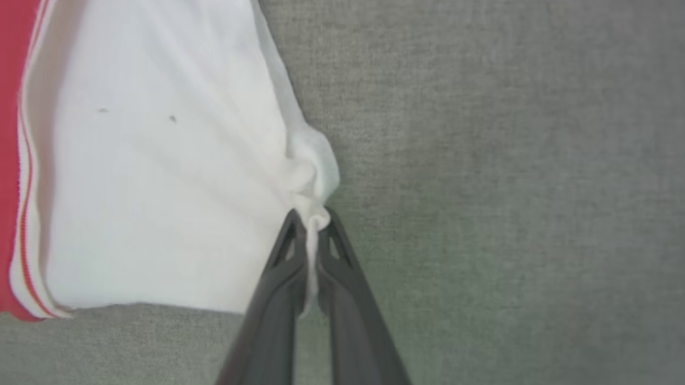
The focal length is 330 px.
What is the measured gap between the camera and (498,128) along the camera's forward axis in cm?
12.4

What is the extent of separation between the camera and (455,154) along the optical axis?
0.126m

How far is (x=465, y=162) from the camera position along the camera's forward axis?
0.126 meters

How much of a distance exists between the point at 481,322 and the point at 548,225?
0.044 metres

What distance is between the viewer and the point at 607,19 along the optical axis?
117mm

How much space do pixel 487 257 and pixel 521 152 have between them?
1.58 inches

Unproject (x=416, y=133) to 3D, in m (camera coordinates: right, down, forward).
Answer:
(0.027, -0.022, 0.125)

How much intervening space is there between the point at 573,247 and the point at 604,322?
3.2 centimetres

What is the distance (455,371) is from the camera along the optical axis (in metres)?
0.131

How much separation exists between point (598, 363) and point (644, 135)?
87mm

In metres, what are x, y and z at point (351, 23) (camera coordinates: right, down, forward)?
(0.003, -0.061, 0.120)

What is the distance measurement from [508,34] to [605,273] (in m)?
0.094

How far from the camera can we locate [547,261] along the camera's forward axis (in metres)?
0.129

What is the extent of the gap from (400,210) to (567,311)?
74 millimetres

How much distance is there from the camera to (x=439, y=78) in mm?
123

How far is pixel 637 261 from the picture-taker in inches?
5.02

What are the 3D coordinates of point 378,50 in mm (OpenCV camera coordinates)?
(13, -52, 122)

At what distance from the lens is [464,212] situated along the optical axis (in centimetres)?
12.7
